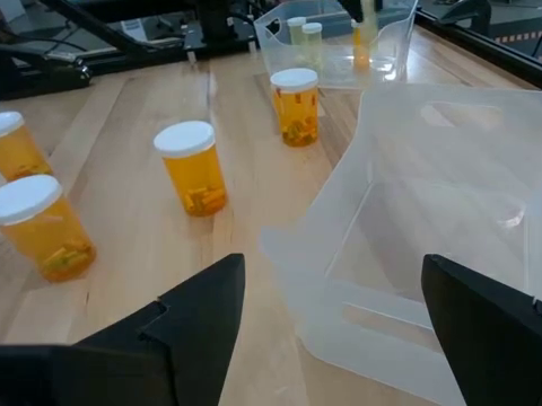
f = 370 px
1. Report the depth value at the white cap near [28, 195]. A rough figure will do.
About 231 millimeters from the camera.
2. By how much, and which way, is the white cap near [28, 195] off to the side of the gripper? A rough figure will do.
My estimate is 185 millimeters to the left.
